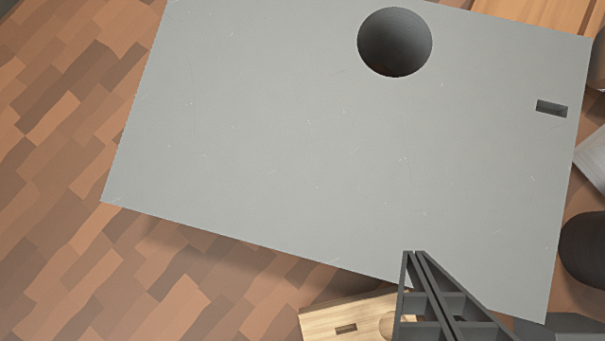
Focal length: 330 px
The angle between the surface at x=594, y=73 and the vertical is 0 degrees.
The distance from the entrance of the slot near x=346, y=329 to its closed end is 0.7cm.
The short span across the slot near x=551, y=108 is 0.6cm.
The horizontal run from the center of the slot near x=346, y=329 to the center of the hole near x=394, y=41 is 15.7cm.
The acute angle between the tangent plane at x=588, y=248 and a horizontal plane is 88 degrees.
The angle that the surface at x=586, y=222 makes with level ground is 87 degrees.
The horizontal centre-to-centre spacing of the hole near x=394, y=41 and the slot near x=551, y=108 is 8.3cm.
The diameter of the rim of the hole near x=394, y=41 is 3.8cm.
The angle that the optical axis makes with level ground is 82 degrees.
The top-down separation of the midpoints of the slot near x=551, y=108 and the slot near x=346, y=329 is 15.4cm.
